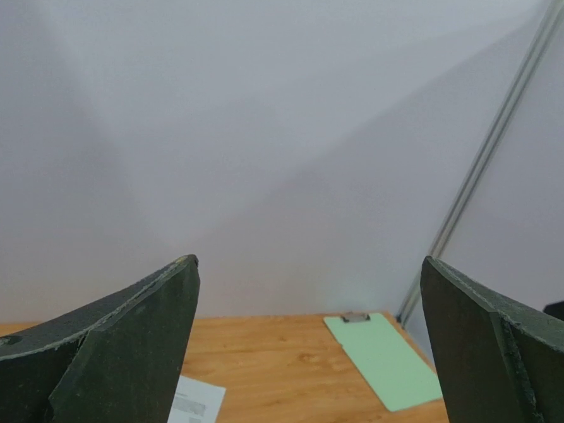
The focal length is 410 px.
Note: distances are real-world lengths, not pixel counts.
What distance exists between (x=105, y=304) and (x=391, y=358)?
1.054 meters

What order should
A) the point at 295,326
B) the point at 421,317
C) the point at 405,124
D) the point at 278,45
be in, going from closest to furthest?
the point at 278,45, the point at 405,124, the point at 295,326, the point at 421,317

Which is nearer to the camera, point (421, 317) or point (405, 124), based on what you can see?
point (405, 124)

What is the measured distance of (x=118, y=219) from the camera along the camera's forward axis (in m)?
0.794

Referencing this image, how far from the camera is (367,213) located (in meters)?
1.021

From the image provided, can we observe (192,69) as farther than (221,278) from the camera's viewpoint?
No

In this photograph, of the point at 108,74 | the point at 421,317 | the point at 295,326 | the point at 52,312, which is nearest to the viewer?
the point at 108,74

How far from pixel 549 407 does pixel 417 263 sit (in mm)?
1183

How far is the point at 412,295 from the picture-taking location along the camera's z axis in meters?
1.229

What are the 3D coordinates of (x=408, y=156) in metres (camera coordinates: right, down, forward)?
(0.309, -0.135, 0.982)

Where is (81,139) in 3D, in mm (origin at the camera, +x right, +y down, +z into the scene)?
(-331, -118, 702)

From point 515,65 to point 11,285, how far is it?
1.197m

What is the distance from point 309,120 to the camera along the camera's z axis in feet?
2.747

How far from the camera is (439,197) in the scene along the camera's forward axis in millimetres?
1094

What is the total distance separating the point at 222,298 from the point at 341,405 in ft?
1.173

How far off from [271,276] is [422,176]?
45.9 centimetres

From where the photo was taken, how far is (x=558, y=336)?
0.077 m

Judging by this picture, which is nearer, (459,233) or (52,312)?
(52,312)

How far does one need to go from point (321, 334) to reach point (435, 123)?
0.599 metres

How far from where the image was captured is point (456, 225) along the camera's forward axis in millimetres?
1141

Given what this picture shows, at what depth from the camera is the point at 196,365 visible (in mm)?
848

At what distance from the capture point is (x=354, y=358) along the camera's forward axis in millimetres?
997

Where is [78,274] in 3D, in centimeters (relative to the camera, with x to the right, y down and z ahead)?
(-39.3, 12.2, 82.1)
